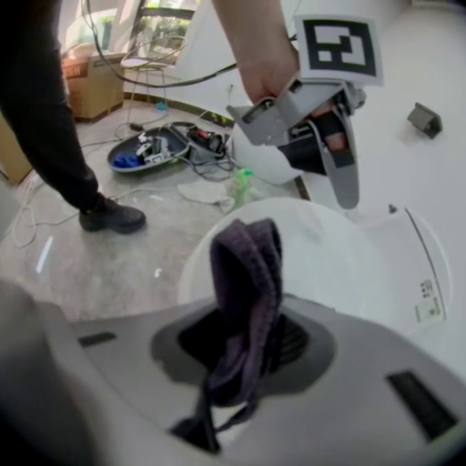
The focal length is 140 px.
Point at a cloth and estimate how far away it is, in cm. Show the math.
Location: (205, 191)
Edge pixels: (188, 184), (233, 200)
Size in pixels = √((233 - 188)² + (200 - 184)²) = 48 px
Actual size ≈ 26.4 cm
Depth = focal length · actual size / size in pixels = 140 · 26.4 / 48 = 77.0 cm
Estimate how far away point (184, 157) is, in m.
0.723
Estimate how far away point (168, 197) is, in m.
0.620
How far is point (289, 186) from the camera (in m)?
1.189
